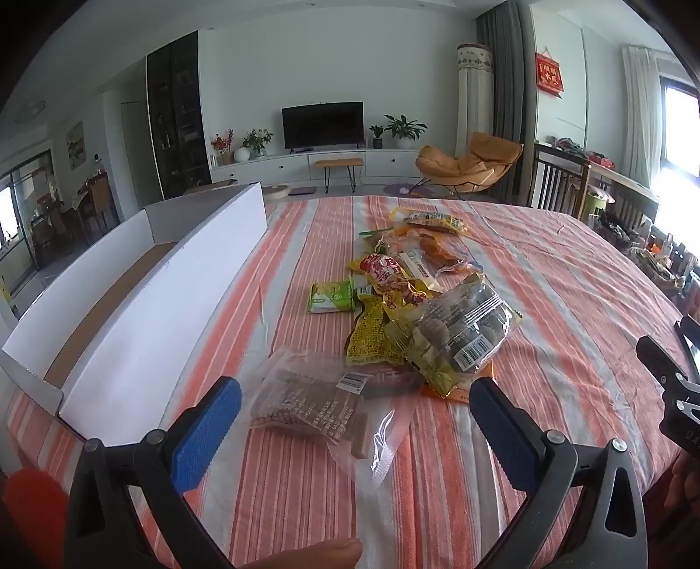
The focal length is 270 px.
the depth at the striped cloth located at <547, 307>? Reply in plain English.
That's 11.5 inches.

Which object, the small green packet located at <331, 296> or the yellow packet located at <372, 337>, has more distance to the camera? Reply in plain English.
The small green packet lies farther out.

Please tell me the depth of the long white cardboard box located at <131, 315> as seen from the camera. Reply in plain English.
Maybe 6.4 inches.

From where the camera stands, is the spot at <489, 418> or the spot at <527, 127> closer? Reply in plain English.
The closer one is the spot at <489, 418>.

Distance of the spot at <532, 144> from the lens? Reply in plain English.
Around 68.3 inches.

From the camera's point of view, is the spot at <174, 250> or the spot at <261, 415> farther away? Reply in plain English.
The spot at <174, 250> is further.

